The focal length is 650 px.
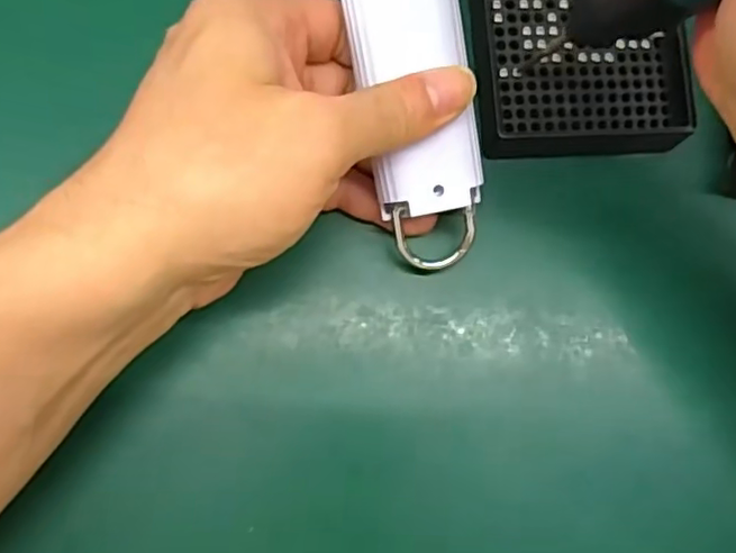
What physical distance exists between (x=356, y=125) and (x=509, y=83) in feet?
0.347

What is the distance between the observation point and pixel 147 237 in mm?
185

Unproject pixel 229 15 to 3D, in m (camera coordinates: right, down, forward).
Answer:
(-0.039, -0.076, 0.202)

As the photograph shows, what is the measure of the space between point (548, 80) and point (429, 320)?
0.114 metres

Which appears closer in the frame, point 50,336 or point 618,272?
point 50,336

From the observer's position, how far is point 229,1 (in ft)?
0.679

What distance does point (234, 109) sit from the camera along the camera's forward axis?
186 mm

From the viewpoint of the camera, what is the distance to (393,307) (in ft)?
0.894

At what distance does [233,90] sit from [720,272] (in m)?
0.233

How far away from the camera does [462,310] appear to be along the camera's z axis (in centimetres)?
27.5

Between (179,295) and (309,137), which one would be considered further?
(179,295)

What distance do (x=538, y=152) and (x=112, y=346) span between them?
185 millimetres

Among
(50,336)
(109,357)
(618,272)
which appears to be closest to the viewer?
(50,336)

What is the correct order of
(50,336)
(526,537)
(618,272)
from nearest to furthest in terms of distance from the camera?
(50,336), (526,537), (618,272)

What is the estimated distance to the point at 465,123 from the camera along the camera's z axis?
241 mm

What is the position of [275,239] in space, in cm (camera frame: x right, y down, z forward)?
(-2.6, -1.0, 20.0)

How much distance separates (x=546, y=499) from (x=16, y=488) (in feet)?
0.654

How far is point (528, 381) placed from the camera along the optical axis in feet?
0.895

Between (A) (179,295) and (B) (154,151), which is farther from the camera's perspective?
(A) (179,295)

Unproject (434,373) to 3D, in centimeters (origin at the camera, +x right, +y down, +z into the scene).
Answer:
(2.9, 4.2, 27.2)

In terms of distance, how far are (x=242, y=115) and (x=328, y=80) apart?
2.97 inches

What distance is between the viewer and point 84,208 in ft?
0.621

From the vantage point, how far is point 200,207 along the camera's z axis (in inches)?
7.32
